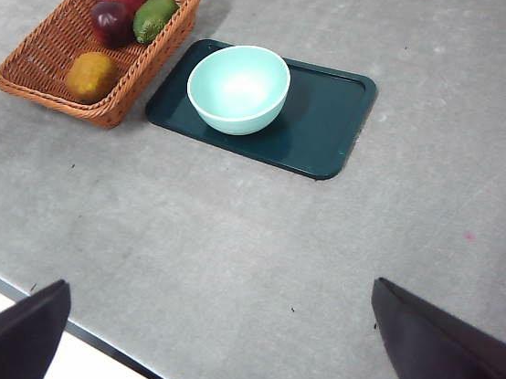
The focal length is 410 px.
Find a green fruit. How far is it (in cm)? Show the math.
Location: (152, 16)
Edge pixels: (139, 7), (163, 27)
Size in the image = sqrt((163 - 139)^2 + (27 - 7)^2) = 31 px
True size: about 4.5 cm
Depth = focal length * true size / size in the image = 410 * 4.5 / 31 = 59.5 cm
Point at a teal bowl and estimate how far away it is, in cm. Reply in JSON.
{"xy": [238, 85], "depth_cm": 52.7}
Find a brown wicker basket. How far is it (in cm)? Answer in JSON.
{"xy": [34, 70], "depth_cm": 57.7}
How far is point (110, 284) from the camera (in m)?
0.431
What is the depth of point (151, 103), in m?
0.556
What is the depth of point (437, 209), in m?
0.424
